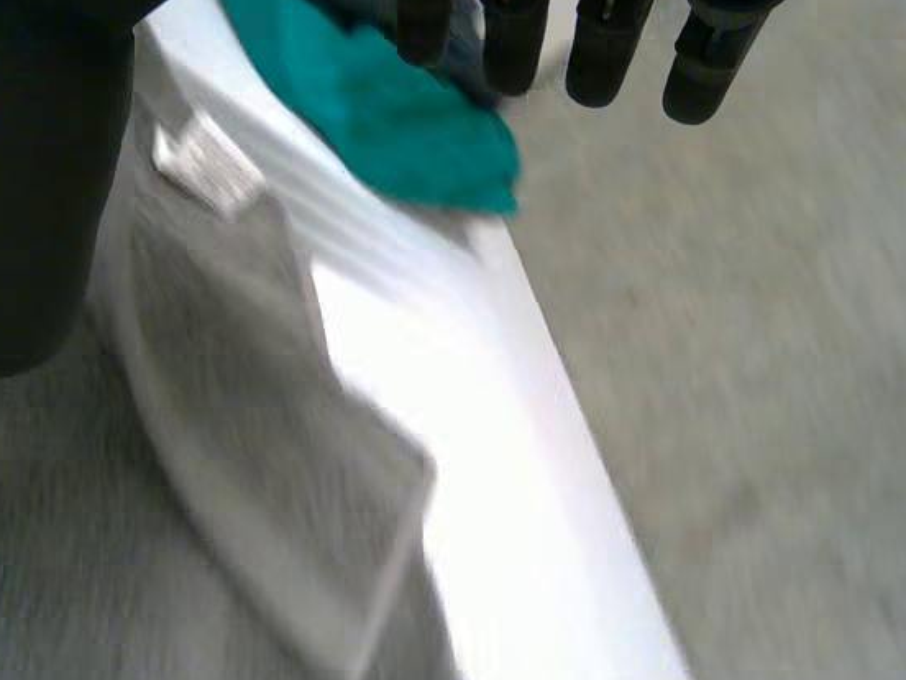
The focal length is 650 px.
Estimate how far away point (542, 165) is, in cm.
84.4
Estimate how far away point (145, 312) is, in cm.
24.7
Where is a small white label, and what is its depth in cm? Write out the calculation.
Position in the image: (205, 163)
Edge pixels: (179, 139), (246, 206)
Apparent size = √((246 − 179)² + (206 − 139)²) = 95 px
Real size ≈ 4.6 cm
Depth = focal length × real size / apparent size = 650 × 4.6 / 95 = 31.5 cm
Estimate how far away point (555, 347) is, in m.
0.749
